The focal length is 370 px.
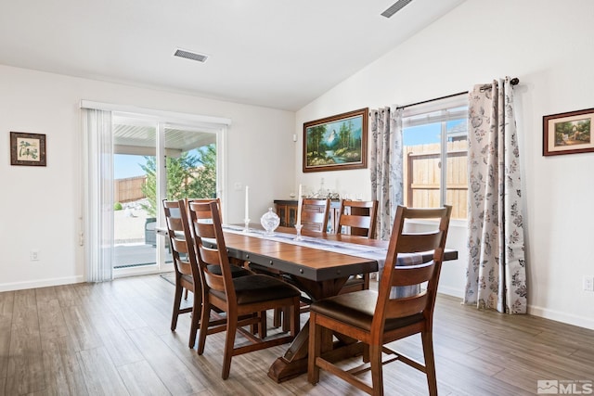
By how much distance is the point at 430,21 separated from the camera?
400 cm

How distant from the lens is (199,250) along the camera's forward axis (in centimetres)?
226

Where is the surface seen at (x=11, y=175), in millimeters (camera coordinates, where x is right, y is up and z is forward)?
(-3078, 240, 3953)

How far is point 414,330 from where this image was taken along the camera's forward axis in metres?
1.81

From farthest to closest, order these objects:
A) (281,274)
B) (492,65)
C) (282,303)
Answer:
(492,65) > (281,274) > (282,303)

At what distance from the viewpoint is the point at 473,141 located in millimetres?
3545

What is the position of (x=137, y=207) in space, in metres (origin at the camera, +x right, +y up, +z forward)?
(-2.05, -0.12, 4.72)

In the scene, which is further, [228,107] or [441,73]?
[228,107]

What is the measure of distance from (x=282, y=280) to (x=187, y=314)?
1123 mm

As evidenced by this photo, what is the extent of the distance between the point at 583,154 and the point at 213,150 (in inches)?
168

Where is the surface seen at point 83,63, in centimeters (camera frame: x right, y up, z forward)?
(-233, 147, 400)

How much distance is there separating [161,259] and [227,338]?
3.14 meters

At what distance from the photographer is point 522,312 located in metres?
3.23

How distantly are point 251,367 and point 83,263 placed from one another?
3.08 meters

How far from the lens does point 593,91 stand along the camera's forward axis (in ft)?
9.48

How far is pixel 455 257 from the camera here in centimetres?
208

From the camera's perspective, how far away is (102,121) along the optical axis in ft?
14.3

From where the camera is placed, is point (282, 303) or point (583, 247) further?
point (583, 247)

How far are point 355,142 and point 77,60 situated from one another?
11.1ft

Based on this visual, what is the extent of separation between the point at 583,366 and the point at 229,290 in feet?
7.26

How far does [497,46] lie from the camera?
3.47 m

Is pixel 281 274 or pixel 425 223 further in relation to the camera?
pixel 425 223

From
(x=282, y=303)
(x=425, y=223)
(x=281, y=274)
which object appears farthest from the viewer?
(x=425, y=223)
